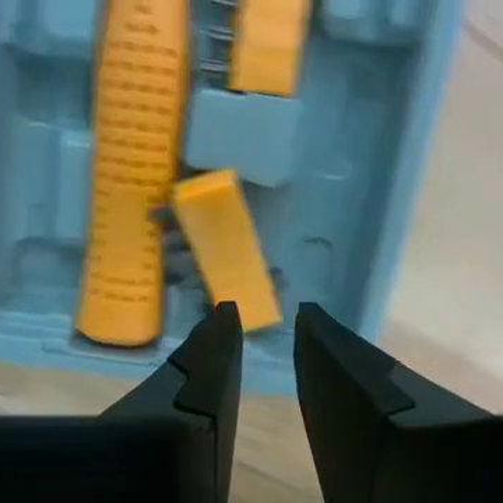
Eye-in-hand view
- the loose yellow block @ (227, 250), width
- 1.9 centimeters
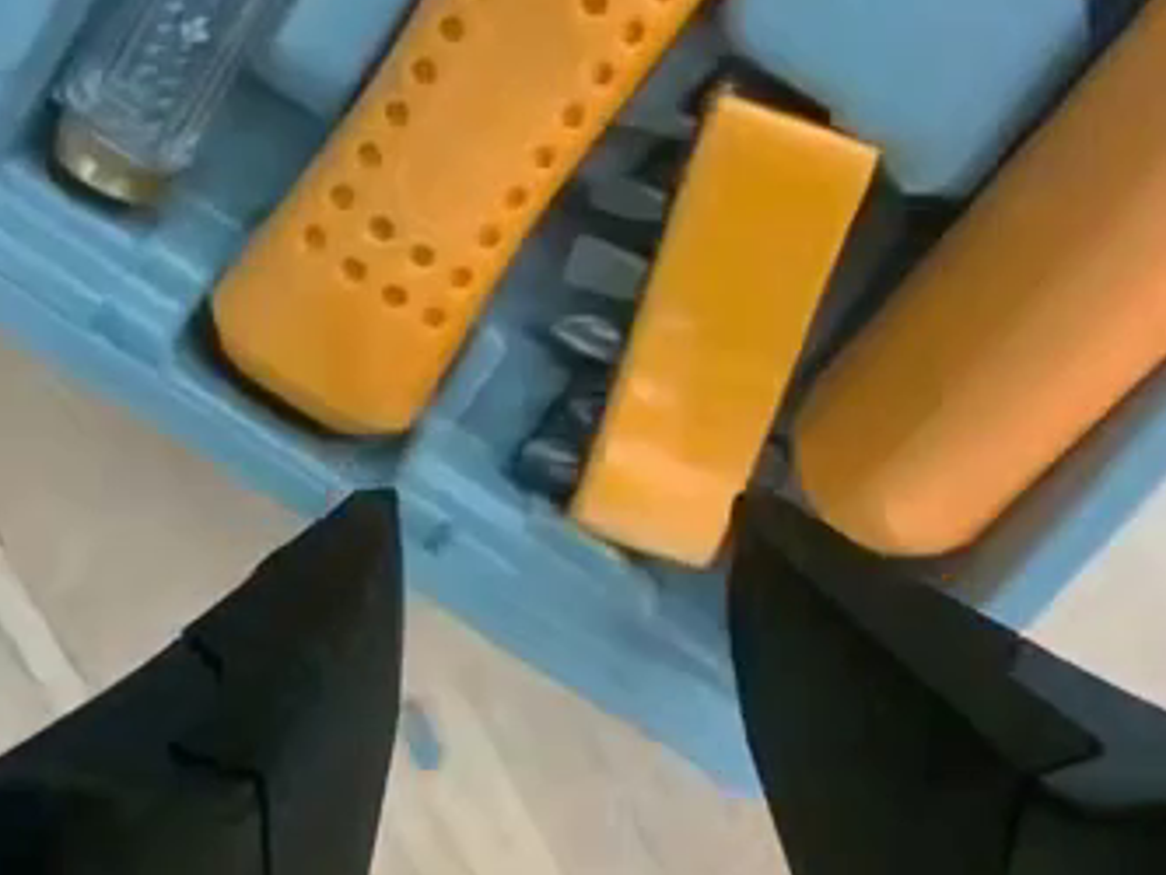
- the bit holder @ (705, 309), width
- 1.7 centimeters
